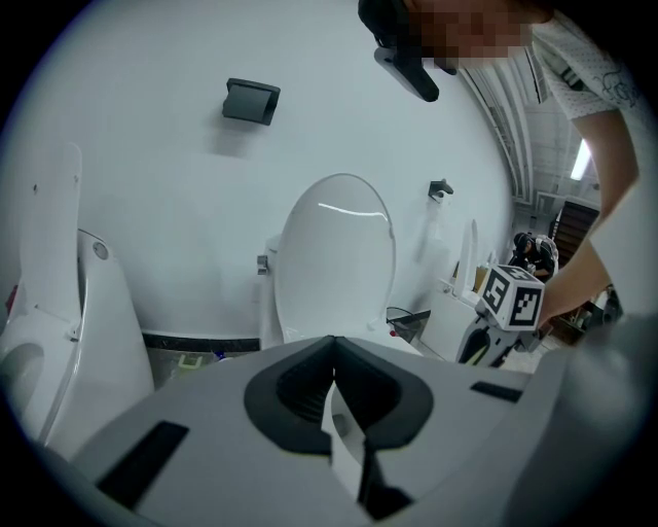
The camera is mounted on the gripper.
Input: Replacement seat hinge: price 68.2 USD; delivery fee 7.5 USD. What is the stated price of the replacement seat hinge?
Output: 68.2 USD
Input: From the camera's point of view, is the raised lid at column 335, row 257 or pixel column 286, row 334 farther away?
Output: The raised lid at column 335, row 257
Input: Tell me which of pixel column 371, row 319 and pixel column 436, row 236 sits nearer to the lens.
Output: Pixel column 371, row 319
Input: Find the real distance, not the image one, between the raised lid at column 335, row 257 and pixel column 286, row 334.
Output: About 0.212 metres
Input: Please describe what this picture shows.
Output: The picture shows a gripper in front of several toilets with raised lids along a wall, with a person at the right holding a device that bears a cube with black and white markers.
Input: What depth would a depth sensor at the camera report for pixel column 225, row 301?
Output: About 0.568 metres
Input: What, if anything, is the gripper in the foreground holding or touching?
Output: Something white is visible between the jaws, but it is not clear whether the gripper is holding or touching it.
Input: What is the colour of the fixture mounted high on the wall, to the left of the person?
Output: Dark grey
